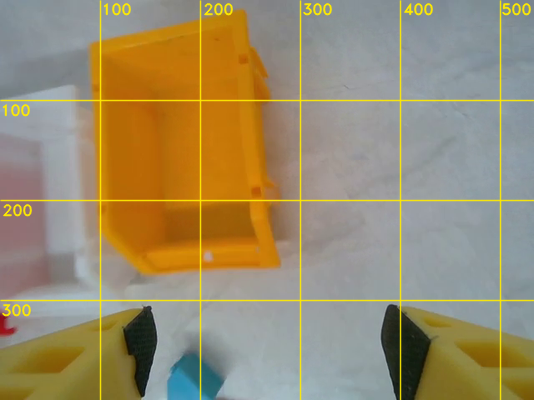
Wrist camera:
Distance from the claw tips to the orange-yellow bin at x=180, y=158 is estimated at 0.23 meters.
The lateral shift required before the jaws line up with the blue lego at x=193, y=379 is 0.06 meters to the left.
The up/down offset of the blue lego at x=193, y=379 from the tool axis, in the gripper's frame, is 0.17 meters down.
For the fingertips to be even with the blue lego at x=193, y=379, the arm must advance 0.10 meters.
